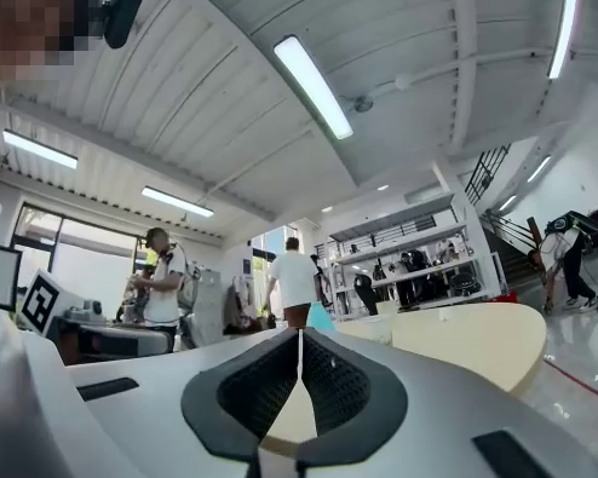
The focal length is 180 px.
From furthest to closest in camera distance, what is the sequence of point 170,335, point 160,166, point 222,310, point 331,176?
point 222,310 > point 331,176 > point 160,166 > point 170,335

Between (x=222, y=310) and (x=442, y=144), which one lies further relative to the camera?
(x=222, y=310)

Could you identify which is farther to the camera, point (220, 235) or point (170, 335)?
point (220, 235)

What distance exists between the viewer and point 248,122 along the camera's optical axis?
6.307 ft

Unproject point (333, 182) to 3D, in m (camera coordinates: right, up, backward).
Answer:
(0.643, 1.060, -3.292)

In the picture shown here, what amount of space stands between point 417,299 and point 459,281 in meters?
0.854

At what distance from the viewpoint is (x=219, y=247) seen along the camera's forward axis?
16.254ft

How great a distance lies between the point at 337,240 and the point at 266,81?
249.0cm

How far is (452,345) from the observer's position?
0.944 feet

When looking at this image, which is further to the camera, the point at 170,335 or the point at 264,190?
the point at 264,190

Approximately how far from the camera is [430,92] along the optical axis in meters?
1.611

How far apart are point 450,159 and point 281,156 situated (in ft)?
9.469

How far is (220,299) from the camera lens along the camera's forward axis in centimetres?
423.6

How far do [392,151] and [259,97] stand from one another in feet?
7.206

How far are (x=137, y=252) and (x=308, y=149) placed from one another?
4131 millimetres

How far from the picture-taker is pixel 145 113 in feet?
4.711

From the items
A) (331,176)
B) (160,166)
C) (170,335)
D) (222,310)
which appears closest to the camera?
(170,335)

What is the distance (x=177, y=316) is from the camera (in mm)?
1245

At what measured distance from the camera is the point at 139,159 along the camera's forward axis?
6.070 ft

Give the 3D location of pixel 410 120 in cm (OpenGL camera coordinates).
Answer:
(155.3, 164.7, -205.0)

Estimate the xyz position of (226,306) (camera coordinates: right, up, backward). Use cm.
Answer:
(-195.9, -184.8, -460.3)

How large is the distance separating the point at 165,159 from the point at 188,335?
7.665 feet

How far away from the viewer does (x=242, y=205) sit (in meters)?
3.394
